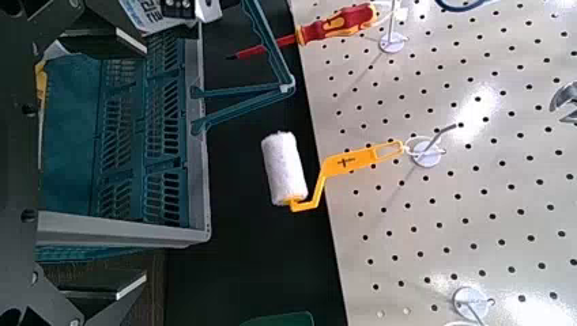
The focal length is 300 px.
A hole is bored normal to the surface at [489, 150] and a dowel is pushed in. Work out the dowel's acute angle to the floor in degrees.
88

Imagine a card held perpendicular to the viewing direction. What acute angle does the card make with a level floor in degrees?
22

